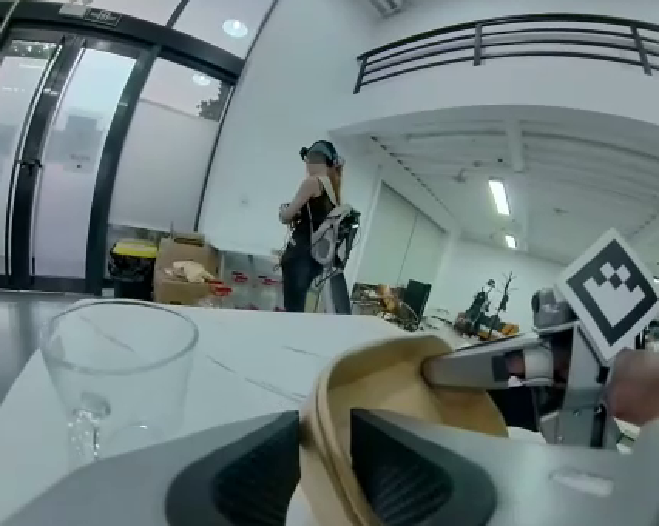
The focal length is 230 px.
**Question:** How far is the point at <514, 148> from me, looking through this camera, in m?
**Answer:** 1.973 m

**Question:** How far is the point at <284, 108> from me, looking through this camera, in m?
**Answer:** 2.445 m

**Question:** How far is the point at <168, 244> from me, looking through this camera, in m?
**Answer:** 1.719 m

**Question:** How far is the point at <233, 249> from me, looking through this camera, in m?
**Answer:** 1.969 m

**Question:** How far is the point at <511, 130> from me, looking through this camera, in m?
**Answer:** 1.752 m

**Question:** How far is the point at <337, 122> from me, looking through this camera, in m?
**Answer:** 2.765 m

